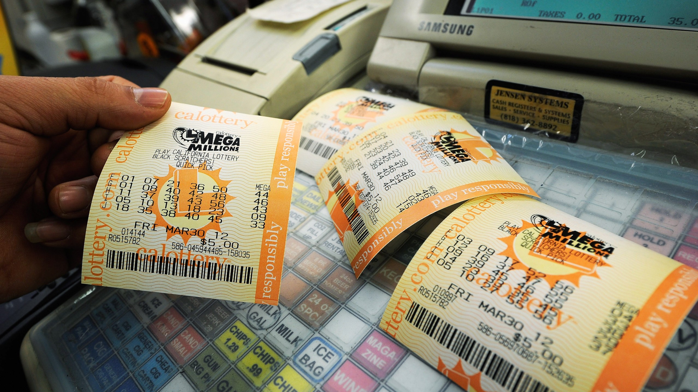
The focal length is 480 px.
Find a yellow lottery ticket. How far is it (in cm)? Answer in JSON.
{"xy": [408, 178], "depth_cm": 21.4}
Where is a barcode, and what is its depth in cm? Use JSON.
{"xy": [179, 266], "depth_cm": 19.8}
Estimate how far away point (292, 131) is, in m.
0.227
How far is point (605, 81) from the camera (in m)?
0.216
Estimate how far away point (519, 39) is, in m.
0.234
